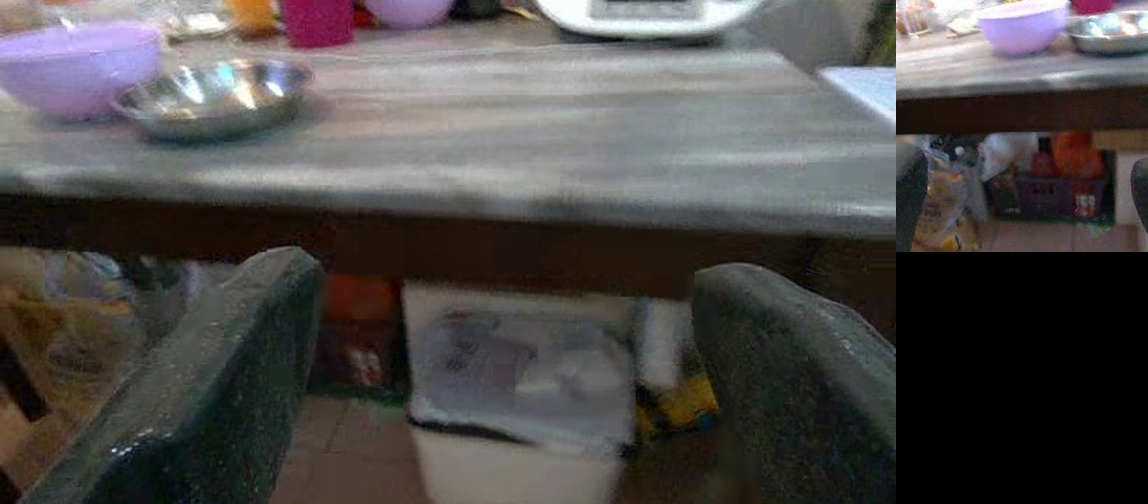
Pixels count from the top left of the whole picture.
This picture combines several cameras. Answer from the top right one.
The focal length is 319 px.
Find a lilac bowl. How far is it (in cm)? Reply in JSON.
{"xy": [1024, 22], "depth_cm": 41.8}
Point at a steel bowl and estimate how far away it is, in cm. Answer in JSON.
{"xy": [1120, 28], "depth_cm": 47.2}
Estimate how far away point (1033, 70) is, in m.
0.405
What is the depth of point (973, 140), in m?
1.112
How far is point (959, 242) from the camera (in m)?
1.043
